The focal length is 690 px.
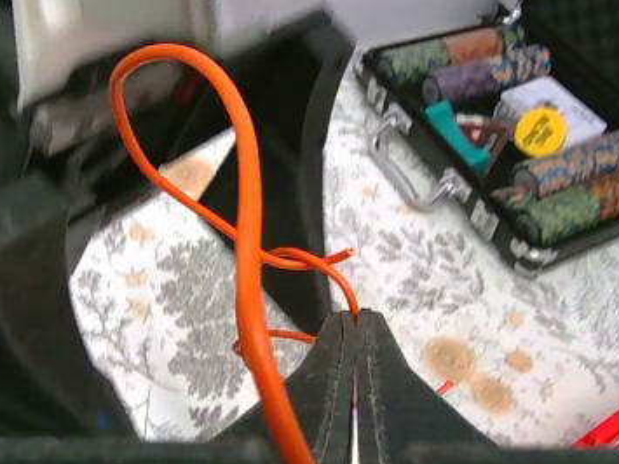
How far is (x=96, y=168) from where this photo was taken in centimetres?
19.9

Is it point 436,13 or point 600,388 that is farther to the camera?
point 436,13

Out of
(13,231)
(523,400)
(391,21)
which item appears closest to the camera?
(13,231)

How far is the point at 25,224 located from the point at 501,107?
60.4 cm

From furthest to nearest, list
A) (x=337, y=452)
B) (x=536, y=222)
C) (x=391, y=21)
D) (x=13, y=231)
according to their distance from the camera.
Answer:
(x=391, y=21) > (x=536, y=222) > (x=13, y=231) > (x=337, y=452)

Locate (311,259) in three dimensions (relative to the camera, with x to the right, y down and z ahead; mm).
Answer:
(1, 10, 251)

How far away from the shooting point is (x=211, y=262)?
552 millimetres

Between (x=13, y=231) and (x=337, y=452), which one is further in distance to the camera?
(x=13, y=231)

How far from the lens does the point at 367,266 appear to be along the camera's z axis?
22.05 inches

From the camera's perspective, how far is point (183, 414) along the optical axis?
0.466 meters

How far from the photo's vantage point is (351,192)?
61.6cm

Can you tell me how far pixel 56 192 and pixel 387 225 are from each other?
0.459 metres

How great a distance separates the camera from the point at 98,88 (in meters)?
0.167

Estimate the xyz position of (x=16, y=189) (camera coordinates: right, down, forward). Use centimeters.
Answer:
(-5.9, -0.9, 14.4)

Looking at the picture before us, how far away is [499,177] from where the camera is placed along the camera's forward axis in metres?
0.623

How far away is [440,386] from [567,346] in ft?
0.371

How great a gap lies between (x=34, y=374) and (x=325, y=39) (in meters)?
0.129

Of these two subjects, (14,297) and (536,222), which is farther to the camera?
(536,222)

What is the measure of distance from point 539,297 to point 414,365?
131mm

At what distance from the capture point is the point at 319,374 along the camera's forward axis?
4.17 inches

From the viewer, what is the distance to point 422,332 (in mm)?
522

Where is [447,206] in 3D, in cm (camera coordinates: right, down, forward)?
(12.5, -2.3, 61.3)

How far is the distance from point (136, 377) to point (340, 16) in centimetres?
49.7
